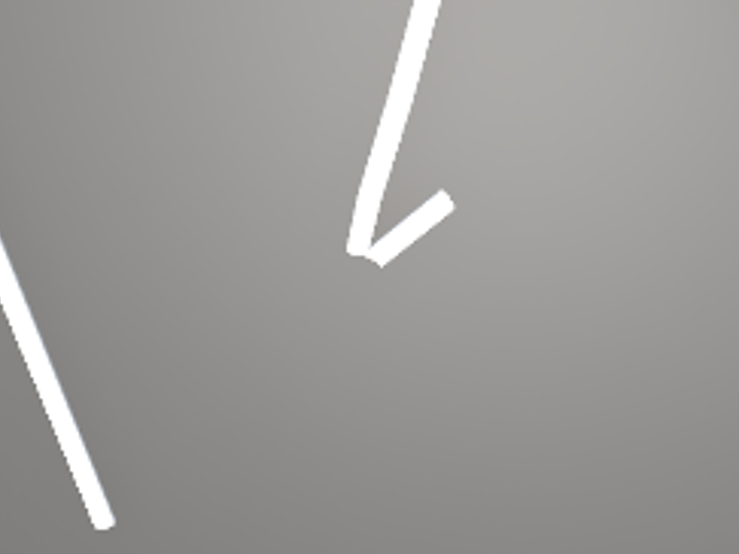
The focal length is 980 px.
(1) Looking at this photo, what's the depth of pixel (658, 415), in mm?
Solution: 147 millimetres
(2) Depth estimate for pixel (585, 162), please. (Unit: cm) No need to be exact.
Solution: 14 centimetres
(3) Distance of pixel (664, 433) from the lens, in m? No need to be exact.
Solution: 0.15 metres
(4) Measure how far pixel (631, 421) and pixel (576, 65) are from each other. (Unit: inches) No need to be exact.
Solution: 2 inches
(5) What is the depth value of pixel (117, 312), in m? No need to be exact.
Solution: 0.15 metres
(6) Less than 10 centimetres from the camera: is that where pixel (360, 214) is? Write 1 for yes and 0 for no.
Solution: 0
